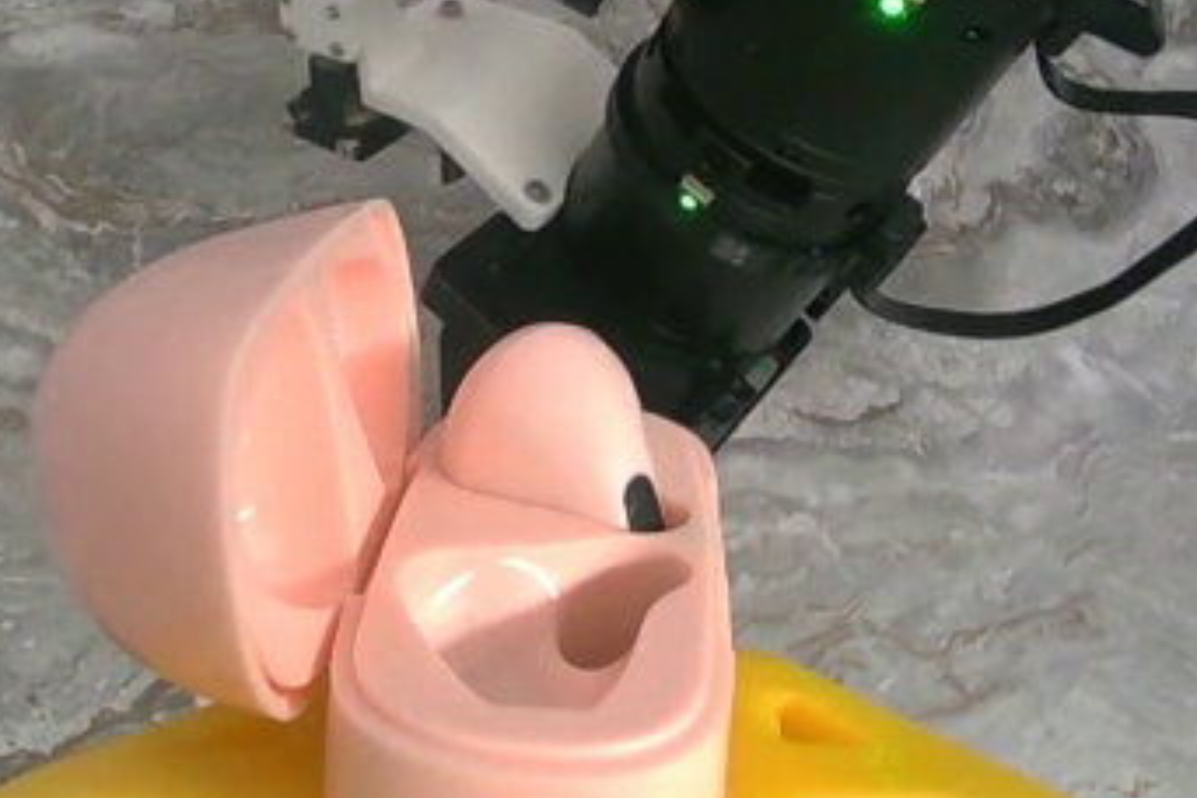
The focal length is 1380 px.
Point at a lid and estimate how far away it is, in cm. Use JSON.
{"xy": [225, 407], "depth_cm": 6.5}
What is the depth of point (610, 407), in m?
0.083
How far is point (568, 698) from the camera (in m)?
0.073
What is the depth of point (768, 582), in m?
0.375
